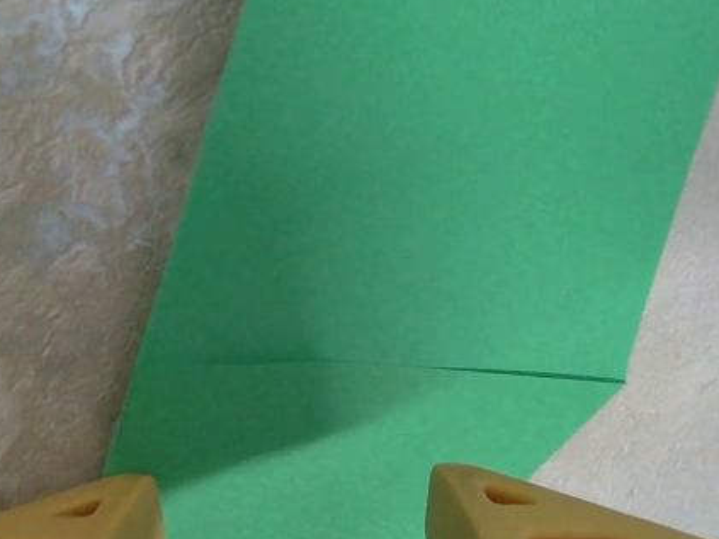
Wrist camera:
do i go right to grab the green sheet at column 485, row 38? Yes.
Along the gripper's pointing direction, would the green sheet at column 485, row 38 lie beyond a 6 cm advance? No.
